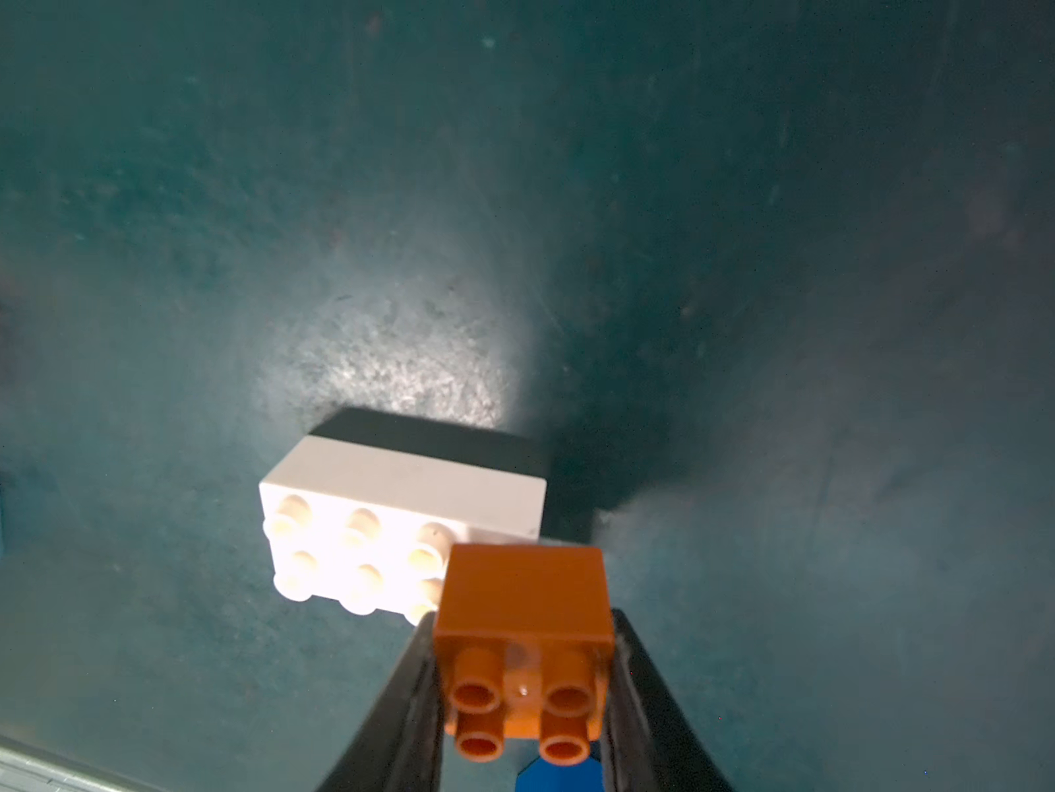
Test: the orange square brick at column 524, row 628 width greater than 8 cm? Answer: No
the depth at the orange square brick at column 524, row 628, in cm? Answer: 7.6
